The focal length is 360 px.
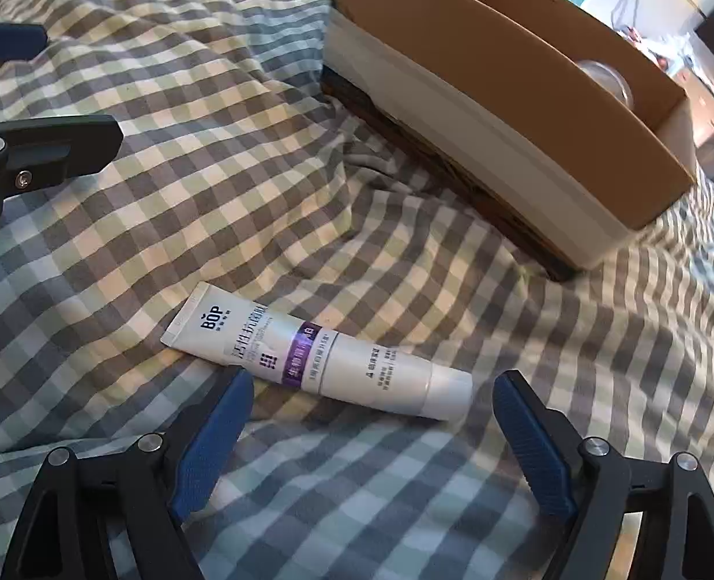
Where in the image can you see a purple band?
(302, 355)

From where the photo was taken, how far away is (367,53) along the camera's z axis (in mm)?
168

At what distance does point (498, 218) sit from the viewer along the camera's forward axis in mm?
189

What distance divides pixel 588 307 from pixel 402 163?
0.129 m

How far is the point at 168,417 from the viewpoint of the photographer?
0.110m

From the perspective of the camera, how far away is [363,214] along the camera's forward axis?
0.184 meters

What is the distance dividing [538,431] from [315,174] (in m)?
0.155

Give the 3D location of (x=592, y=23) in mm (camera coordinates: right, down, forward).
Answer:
(193, -220, 183)

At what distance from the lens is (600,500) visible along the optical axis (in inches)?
1.97

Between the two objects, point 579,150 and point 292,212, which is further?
point 292,212

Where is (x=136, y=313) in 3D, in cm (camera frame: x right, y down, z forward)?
(-8.3, 0.9, 11.6)

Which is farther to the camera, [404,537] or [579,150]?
[579,150]

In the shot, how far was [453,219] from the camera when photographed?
0.180 meters

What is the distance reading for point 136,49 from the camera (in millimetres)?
122

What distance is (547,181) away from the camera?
149 millimetres

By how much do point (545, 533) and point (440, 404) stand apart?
57 mm

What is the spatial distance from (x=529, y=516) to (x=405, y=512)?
0.121ft
